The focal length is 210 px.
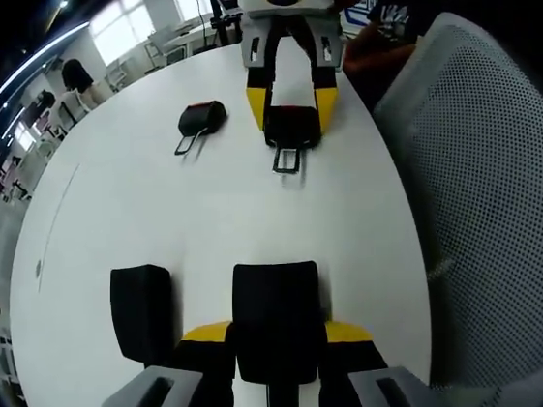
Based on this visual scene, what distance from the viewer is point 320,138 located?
19.9 cm

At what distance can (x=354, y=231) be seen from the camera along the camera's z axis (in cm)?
14.5

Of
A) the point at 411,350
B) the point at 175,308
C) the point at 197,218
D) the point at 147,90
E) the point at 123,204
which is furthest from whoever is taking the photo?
the point at 147,90

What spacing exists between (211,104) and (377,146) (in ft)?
0.63

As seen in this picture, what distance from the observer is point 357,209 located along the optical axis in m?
0.15

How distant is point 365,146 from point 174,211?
19.7 centimetres

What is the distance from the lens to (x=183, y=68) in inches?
17.33

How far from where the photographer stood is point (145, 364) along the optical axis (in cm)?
9.7

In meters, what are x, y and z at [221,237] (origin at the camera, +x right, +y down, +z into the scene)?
(-0.040, 0.026, 0.158)

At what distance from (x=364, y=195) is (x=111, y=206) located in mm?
280

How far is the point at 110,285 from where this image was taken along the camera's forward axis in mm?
116

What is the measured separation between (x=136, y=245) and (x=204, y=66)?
443mm

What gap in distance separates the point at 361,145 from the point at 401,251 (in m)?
0.11

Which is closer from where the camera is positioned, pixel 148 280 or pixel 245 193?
pixel 148 280

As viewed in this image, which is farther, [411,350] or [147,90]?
[147,90]

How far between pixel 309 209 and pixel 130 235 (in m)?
0.18

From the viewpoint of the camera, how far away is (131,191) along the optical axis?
20.5 cm

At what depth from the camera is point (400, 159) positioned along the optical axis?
0.652 feet

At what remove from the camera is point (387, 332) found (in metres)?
0.10

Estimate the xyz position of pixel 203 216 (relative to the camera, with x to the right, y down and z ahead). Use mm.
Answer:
(-59, 10, 171)

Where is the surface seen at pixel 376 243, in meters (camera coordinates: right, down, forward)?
(0.078, 0.028, 0.137)

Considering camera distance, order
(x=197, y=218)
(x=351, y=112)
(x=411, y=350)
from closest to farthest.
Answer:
(x=411, y=350), (x=197, y=218), (x=351, y=112)

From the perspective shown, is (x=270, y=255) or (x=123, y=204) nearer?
(x=270, y=255)
